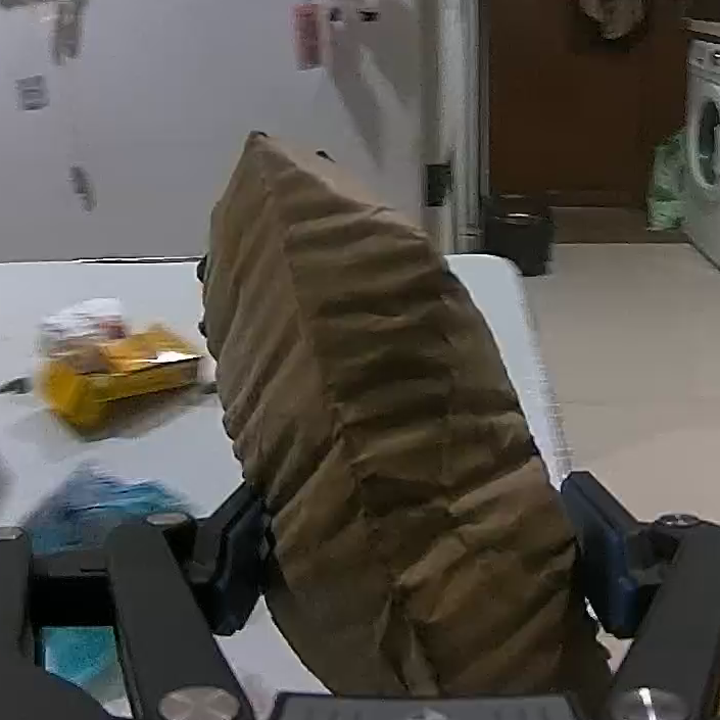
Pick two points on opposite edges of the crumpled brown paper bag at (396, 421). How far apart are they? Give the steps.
True span ≈ 4.5 cm
Edge pixels: (239, 463), (515, 391)
Span in the image = √((515 - 239)² + (463 - 391)²) = 285 px
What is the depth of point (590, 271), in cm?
276.3
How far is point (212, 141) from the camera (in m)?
1.188
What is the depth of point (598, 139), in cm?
323.0
